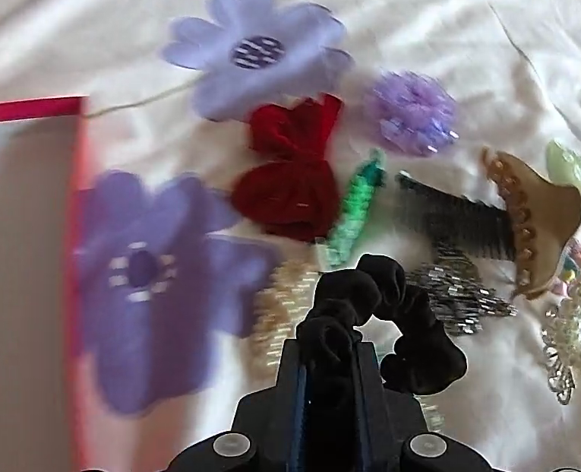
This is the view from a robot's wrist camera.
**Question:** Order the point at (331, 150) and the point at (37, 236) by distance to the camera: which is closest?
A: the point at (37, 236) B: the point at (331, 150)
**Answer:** A: the point at (37, 236)

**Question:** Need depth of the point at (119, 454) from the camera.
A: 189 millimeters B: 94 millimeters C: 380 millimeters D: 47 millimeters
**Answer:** A: 189 millimeters

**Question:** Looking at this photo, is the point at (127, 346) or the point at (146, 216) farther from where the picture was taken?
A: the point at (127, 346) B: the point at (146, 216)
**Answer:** B: the point at (146, 216)

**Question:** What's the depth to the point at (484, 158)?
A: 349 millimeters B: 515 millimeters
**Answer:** A: 349 millimeters

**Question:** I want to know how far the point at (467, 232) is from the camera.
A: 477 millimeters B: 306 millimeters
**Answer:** B: 306 millimeters

